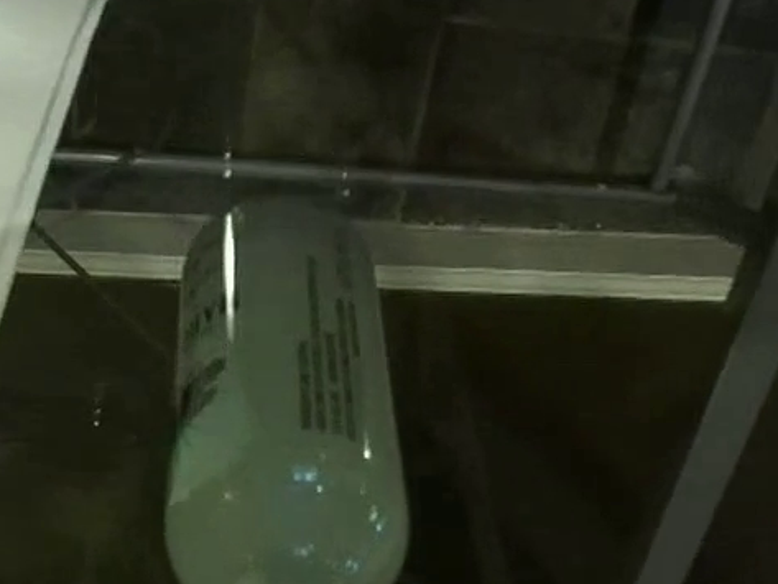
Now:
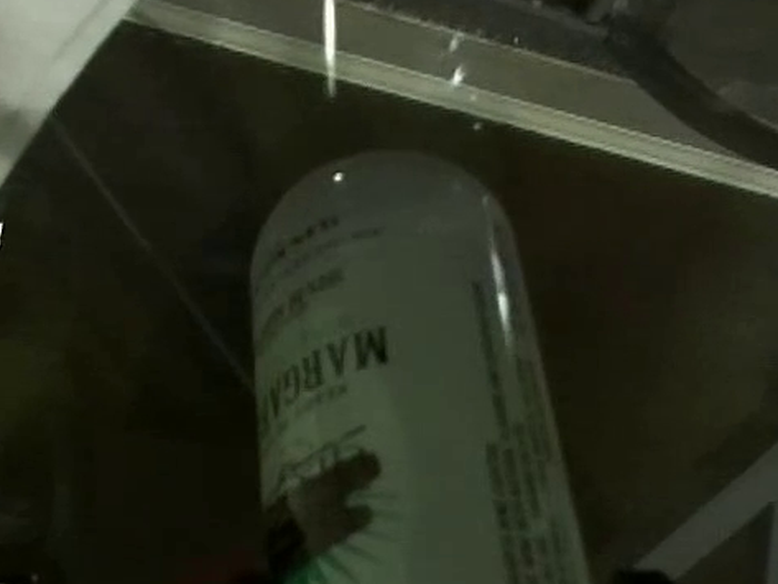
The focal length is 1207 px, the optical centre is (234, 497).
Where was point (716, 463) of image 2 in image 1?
[653, 450]
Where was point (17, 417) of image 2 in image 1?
[84, 512]
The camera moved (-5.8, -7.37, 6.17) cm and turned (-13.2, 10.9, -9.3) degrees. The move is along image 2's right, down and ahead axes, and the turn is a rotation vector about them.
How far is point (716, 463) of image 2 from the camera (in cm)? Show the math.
In image 1: (653, 450)
Lens distortion: small
Without the rotation = (653, 450) rotated by (13.2, -10.9, 9.3) degrees = (442, 223)
Shift in x = 442 − 716 = -274 px
Pixels from centre = 442 − 234 = 208 px
Depth = (focal length × move right − pixels from centre × move ahead) / shift = (1207 × (-5.8) − 208 × 6.17) / (-274) = (-7000.6 − 1283.36) / (-274) = -8283.96 / (-274) = 30.2 cm
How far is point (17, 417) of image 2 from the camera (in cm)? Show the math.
In image 1: (84, 512)
Lens distortion: small
Without the rotation = (84, 512) rotated by (13.2, -10.9, 9.3) degrees = (-142, 178)
Shift in y = 178 − 417 = -239 px
Pixels from centre = 178 − 497 = -319 px
Depth = (focal length × move down − pixels from centre × move ahead) / shift = (1207 × (-7.37) − (-319) × 6.17) / (-239) = (-8895.59 − (-1968.23)) / (-239) = -6927.36 / (-239) = 29.0 cm
